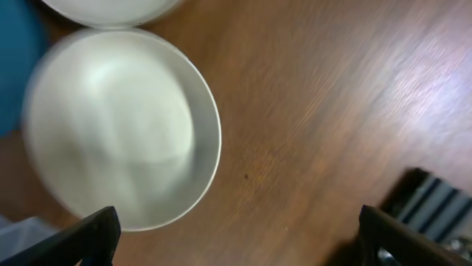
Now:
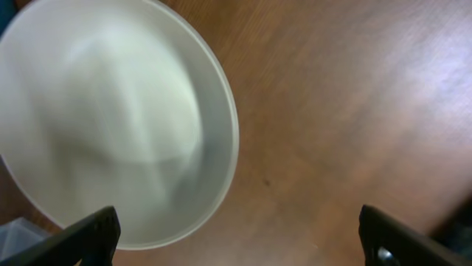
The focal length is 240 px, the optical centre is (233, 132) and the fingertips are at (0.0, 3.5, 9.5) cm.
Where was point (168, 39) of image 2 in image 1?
[167, 65]
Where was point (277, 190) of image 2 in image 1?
[254, 182]
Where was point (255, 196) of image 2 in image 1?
[236, 188]
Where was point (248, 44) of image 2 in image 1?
[228, 69]
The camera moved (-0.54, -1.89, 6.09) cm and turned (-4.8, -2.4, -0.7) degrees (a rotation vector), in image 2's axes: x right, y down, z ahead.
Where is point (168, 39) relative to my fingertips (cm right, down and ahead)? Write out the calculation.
Same point in image 1: (167, 65)
Lens distortion: small
With the camera's turn undone = (167, 65) rotated by (4.8, 2.4, 0.7) degrees = (177, 43)
Parallax in x = 177 - 168 = 9 px, too small to triangulate
Depth by eye ≈ 19.9 cm
Right of the camera = (x - centre x) * depth / focal length = (168 - 233) * 19.9 / 240 = -5.4 cm
Down from the camera = (y - centre y) * depth / focal length = (39 - 132) * 19.9 / 240 = -7.7 cm
Offset = (right, down, depth) - fingertips = (-5.4, -7.7, 19.9) - (0.0, 3.5, 9.5) = (-5.4, -11.2, 10.4) cm
Between the fingers? no
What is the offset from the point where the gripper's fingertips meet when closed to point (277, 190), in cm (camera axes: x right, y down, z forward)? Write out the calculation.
Same point in image 1: (254, 182)
Lens distortion: small
With the camera's turn undone = (254, 182) rotated by (4.8, 2.4, 0.7) degrees = (263, 162)
Parallax in y = 162 - 190 = -28 px
Pixels from centre = 162 - 132 = 30 px
Depth = (focal length * move down - pixels from centre * move ahead) / parallax = (240 * (-1.89) - 30 * 6.09) / (-28) = (-453.6 - 182.7) / (-28) = -636.3 / (-28) = 22.7 cm
Right of the camera = (x - centre x) * depth / focal length = (277 - 233) * 22.7 / 240 = 4.2 cm
Down from the camera = (y - centre y) * depth / focal length = (190 - 132) * 22.7 / 240 = 5.5 cm
Offset = (right, down, depth) - fingertips = (4.2, 5.5, 22.7) - (0.0, 3.5, 9.5) = (4.2, 2.0, 13.2) cm
Between the fingers? no
